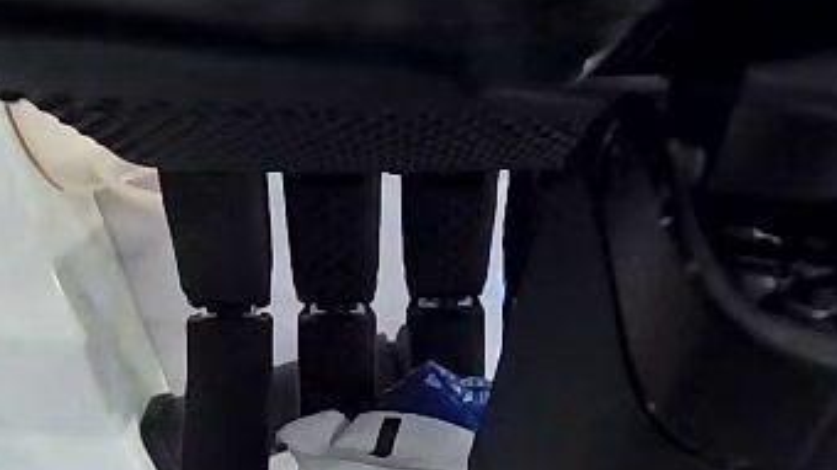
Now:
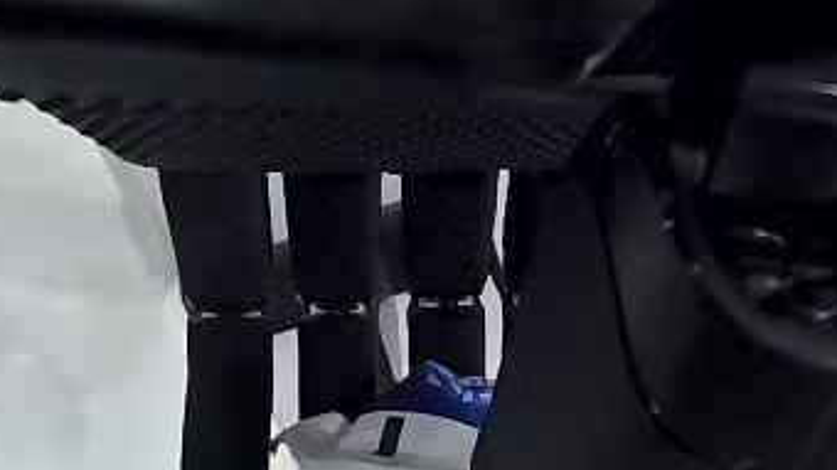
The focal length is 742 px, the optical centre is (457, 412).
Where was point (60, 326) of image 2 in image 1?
[14, 463]
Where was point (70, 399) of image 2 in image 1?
out of view
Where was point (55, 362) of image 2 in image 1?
out of view
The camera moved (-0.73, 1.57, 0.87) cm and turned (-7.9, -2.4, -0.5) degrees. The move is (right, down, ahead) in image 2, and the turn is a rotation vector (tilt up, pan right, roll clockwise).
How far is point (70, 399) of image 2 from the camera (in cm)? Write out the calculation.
Match in image 1: out of view, so can't triangulate
Estimated depth ≈ 40.9 cm
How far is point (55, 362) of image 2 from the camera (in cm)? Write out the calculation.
Match in image 1: out of view, so can't triangulate
Estimated depth ≈ 40.3 cm
